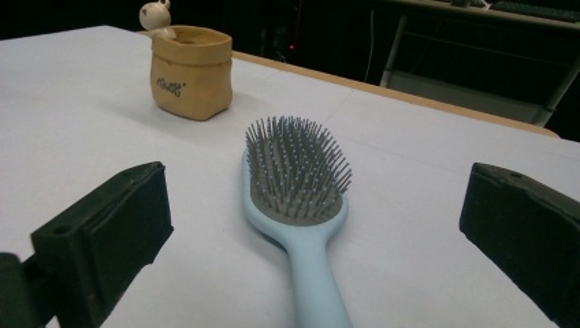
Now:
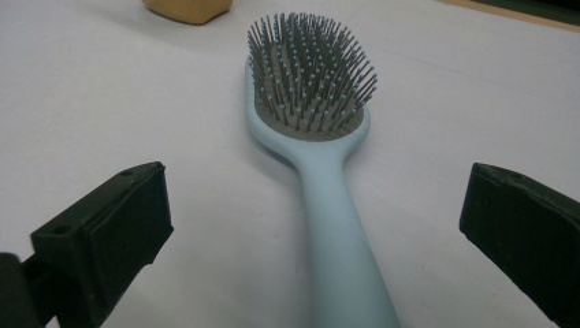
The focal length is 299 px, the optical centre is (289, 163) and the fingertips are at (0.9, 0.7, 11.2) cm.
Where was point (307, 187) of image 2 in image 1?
[294, 265]
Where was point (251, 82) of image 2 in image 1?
[247, 174]
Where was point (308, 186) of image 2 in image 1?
[295, 264]
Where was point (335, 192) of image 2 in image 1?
[319, 270]
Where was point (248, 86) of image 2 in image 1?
[244, 177]
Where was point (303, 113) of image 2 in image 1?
[291, 202]
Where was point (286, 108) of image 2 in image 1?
[277, 198]
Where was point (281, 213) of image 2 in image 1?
[272, 291]
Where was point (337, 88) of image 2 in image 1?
[319, 182]
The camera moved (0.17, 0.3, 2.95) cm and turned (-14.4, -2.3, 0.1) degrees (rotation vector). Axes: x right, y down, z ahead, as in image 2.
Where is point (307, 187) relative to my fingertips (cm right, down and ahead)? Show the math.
Match in image 1: (294, 265)
Lens distortion: small
With the camera's turn undone = (294, 265) rotated by (14.4, 2.3, -0.1) degrees = (306, 186)
Parallax in x = 306 - 307 = -1 px, too small to triangulate
Estimated depth ≈ 13.5 cm
Right of the camera = (x - centre x) · depth / focal length = (307 - 289) · 13.5 / 299 = 0.8 cm
Down from the camera = (y - centre y) · depth / focal length = (187 - 163) · 13.5 / 299 = 1.1 cm
From the fingertips = (right, down, depth) - fingertips = (0.8, 1.1, 13.5) - (0.9, 0.7, 11.2) = (-0.1, 0.4, 2.3) cm
Between the fingers? no
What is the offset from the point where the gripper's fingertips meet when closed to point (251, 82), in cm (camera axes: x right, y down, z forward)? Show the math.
Match in image 1: (247, 174)
Lens distortion: small
With the camera's turn undone = (247, 174) rotated by (14.4, 2.3, -0.1) degrees = (258, 98)
Parallax in y = 98 - 82 = 16 px
Pixels from centre = 98 - 163 = -65 px
Depth = (focal length · move down - pixels from centre · move ahead) / parallax = (299 · 0.3 - (-65) · 2.95) / 16 = (89.7 - (-191.75)) / 16 = 281.45 / 16 = 17.6 cm
Right of the camera = (x - centre x) · depth / focal length = (251 - 289) · 17.6 / 299 = -2.2 cm
Down from the camera = (y - centre y) · depth / focal length = (82 - 163) · 17.6 / 299 = -4.8 cm
From the fingertips = (right, down, depth) - fingertips = (-2.2, -4.8, 17.6) - (0.9, 0.7, 11.2) = (-3.1, -5.5, 6.4) cm
Between the fingers? no
